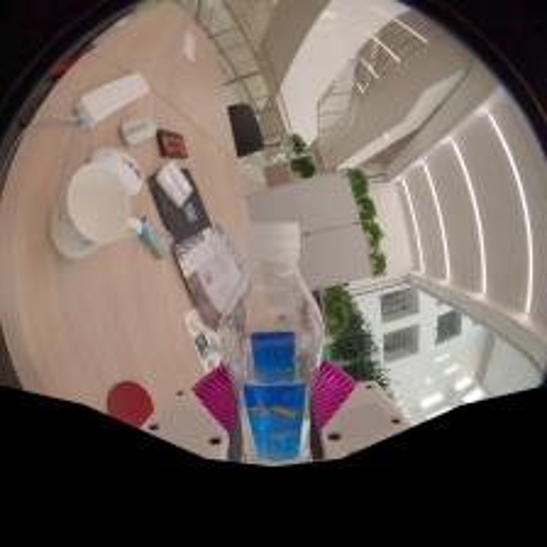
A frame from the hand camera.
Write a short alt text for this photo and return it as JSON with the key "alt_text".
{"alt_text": "Fisheye view of a gripper with pink fingers holding a clear plastic bottle beside a wooden table with a white mug and small items on it"}

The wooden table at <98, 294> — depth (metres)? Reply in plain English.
The depth of the wooden table at <98, 294> is 0.21 meters.

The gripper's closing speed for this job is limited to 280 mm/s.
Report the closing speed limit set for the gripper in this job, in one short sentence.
The gripper's closing speed is limited to 280 mm/s.

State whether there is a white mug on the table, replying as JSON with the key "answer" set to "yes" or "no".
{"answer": "yes"}

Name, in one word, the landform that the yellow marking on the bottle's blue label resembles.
Mountains

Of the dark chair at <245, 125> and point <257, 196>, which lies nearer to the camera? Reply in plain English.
The dark chair at <245, 125> and point <257, 196> differ in depth, and the closer of them is the dark chair at <245, 125>.

